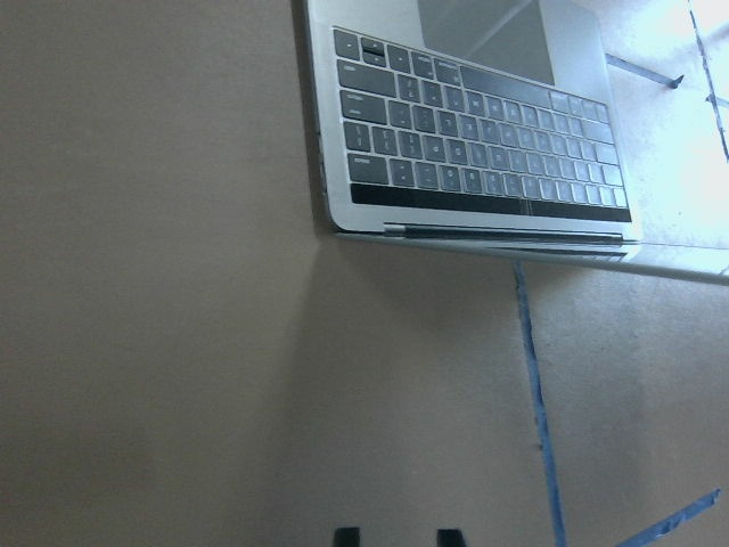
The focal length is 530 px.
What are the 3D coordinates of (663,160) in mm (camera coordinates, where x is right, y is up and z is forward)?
(290, 113, 514)

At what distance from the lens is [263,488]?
0.236 m

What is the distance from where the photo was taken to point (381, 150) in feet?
0.998

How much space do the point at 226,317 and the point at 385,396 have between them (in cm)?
9.5

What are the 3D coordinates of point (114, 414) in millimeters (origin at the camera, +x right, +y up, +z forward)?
(-99, -55, 210)

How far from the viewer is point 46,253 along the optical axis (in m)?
0.208

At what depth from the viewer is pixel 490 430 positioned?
318 mm

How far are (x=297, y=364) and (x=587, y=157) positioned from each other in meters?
0.300

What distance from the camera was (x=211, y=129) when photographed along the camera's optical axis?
25.7cm

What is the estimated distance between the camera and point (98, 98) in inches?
9.08

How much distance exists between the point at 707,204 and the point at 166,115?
21.38 inches

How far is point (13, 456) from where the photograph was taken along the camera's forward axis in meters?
0.189

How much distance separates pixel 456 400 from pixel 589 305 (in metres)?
0.155

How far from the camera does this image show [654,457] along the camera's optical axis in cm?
40.7

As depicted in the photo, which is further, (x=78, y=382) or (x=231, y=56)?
(x=231, y=56)

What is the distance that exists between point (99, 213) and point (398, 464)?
0.615ft

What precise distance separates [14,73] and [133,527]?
188mm

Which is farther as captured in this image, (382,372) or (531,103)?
(531,103)

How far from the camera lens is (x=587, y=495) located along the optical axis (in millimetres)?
355

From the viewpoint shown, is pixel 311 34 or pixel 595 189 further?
pixel 595 189

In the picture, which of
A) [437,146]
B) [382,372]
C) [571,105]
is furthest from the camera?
[571,105]

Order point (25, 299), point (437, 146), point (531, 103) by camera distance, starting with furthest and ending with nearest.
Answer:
point (531, 103) > point (437, 146) > point (25, 299)

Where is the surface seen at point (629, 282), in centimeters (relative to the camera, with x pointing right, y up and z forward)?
(21.8, -0.5, 43.6)
